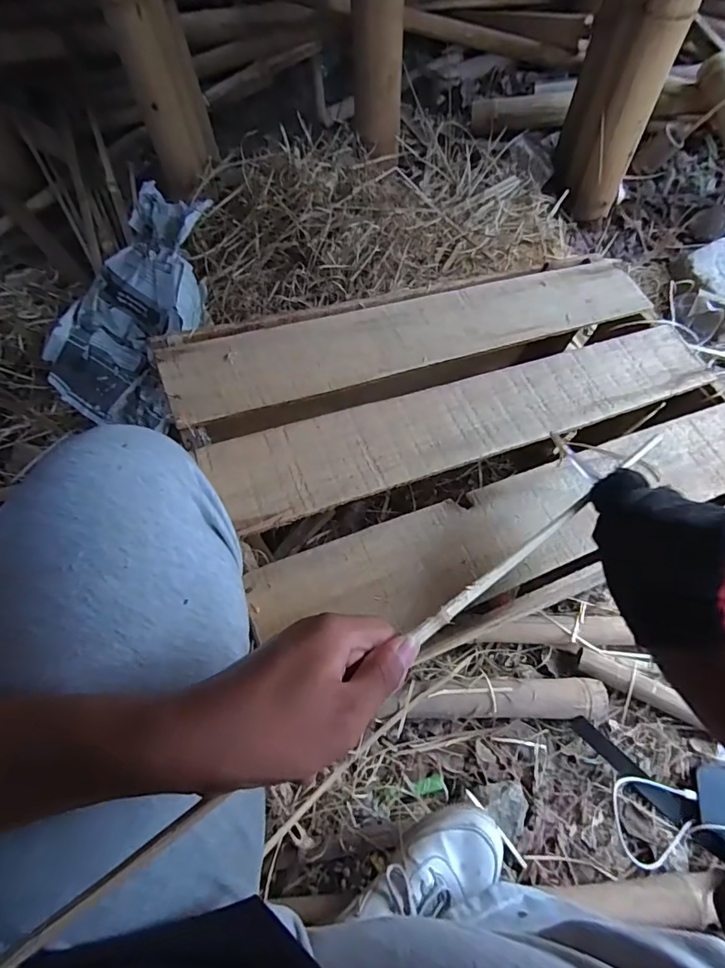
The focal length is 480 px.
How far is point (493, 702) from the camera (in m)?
0.678
